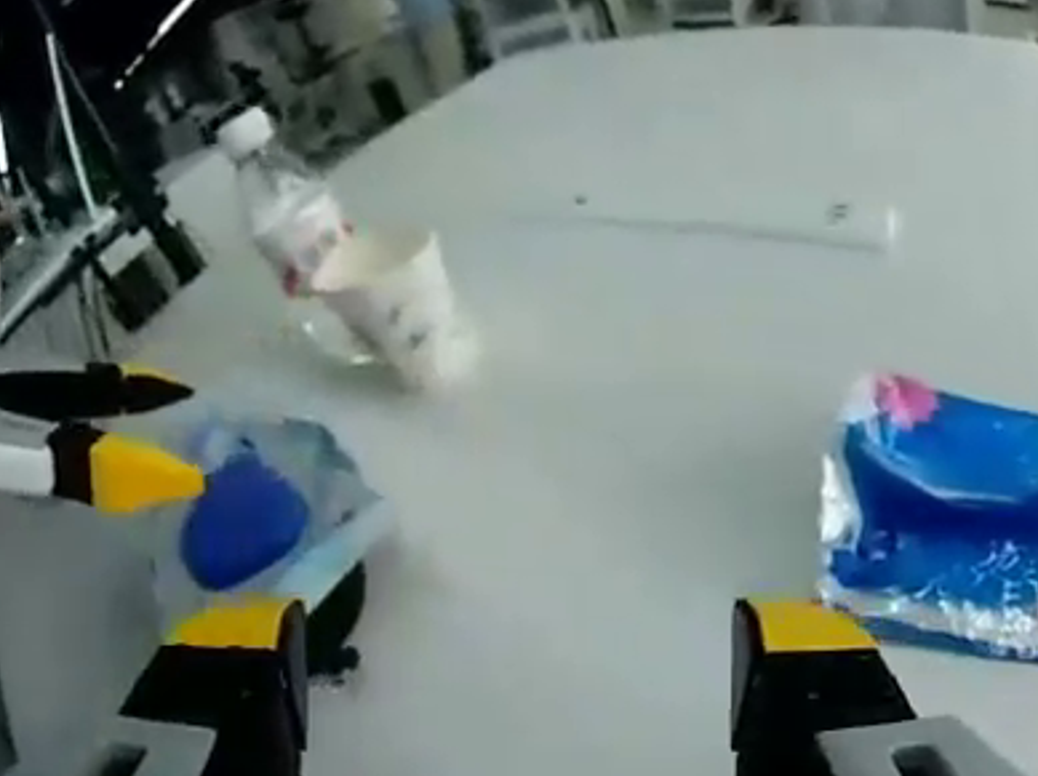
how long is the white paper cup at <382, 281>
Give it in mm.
Roughly 105 mm.
